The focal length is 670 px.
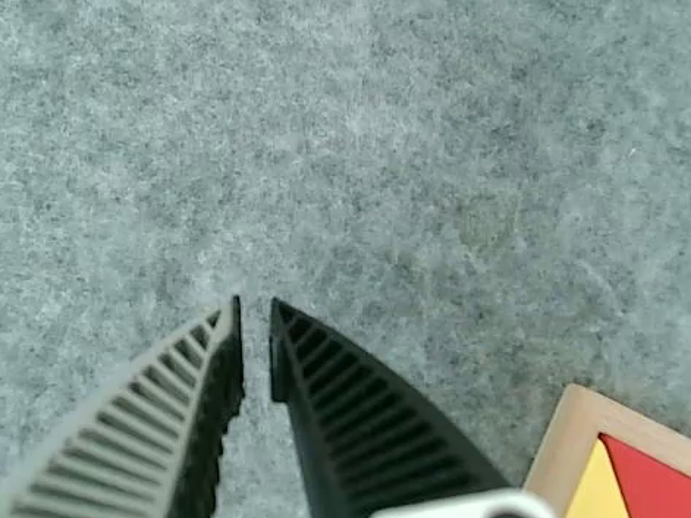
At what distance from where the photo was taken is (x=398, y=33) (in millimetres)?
190

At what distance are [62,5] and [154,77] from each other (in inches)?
1.21

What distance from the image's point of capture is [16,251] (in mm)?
165

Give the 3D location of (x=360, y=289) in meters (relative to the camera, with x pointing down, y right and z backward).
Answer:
(0.008, 0.004, -0.183)

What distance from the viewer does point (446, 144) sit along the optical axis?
7.50 inches

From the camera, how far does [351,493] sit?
0.282 ft

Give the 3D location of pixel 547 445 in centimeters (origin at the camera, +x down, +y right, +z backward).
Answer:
(5.1, 5.5, -18.9)

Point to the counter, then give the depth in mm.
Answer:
(286, 74), 182 mm

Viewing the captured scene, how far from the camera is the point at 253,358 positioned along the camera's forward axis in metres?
0.175

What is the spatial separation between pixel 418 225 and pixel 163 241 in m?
0.070

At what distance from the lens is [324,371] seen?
111 mm

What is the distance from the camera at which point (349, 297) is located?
0.598 ft

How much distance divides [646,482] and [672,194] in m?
0.081

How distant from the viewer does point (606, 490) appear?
18.6cm

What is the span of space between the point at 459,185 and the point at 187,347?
0.333 feet
